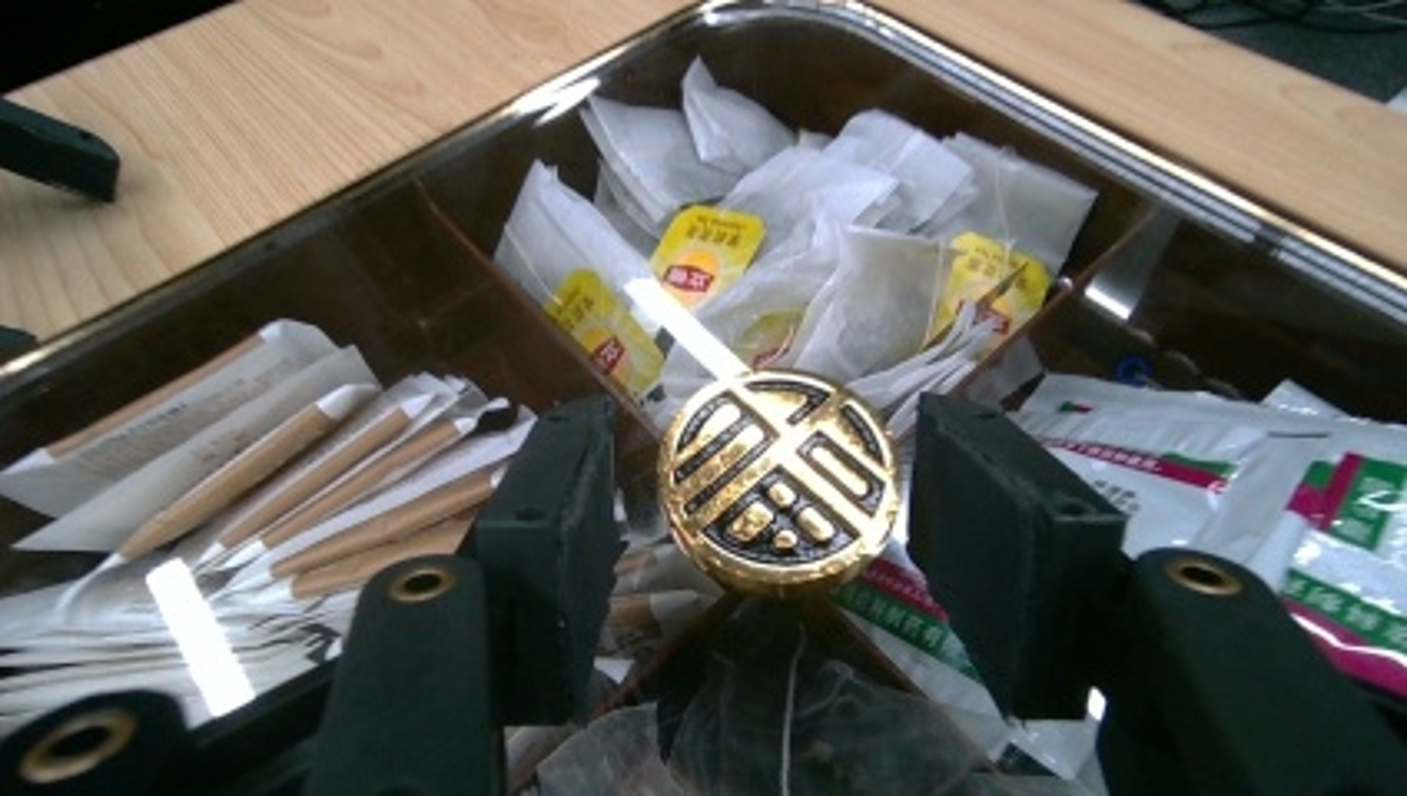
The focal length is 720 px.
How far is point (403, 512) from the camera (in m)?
0.14
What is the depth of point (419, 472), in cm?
14.9
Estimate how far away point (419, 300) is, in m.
0.19
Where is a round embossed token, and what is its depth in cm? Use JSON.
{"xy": [778, 472], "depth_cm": 9.2}
